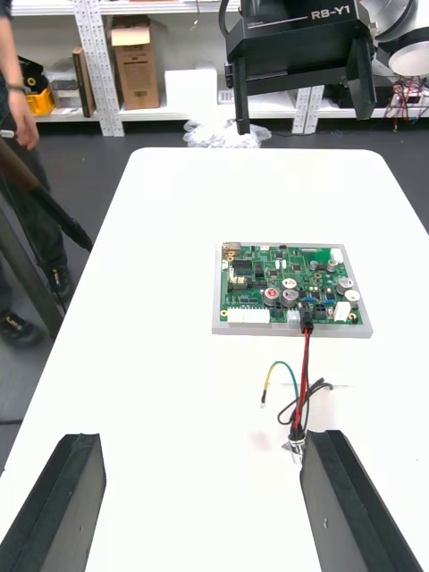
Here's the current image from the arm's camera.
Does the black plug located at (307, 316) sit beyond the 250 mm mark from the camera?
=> yes
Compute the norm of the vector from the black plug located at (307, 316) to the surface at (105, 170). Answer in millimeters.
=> That's roughly 2184 mm.
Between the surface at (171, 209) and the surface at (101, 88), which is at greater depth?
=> The farther one is the surface at (101, 88).
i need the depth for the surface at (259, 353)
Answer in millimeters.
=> Looks like 581 mm.
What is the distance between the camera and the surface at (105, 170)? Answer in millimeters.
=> I'd estimate 2293 mm.
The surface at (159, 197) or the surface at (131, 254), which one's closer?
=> Should be the surface at (131, 254).
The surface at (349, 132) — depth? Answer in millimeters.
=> 2658 mm, roughly.
